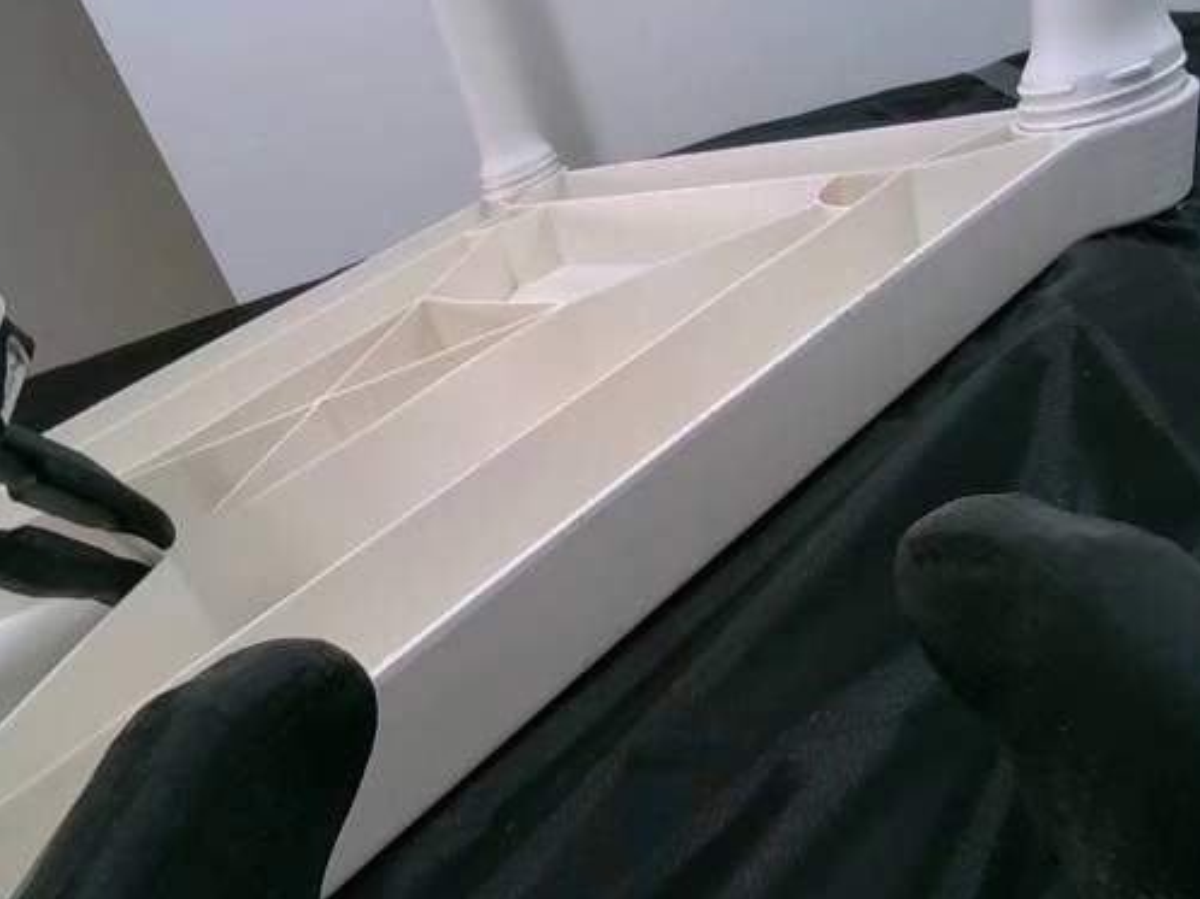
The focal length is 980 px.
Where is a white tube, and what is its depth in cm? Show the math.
Position in the image: (1107, 51)
Edges: (1032, 54), (1184, 54)
Apparent size = 1184 - 1032 = 152 px
Physical size: about 4.1 cm
Depth = focal length * physical size / apparent size = 980 * 4.1 / 152 = 26.4 cm
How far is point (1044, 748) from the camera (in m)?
0.081
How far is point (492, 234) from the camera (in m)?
0.469
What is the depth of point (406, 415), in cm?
27.4
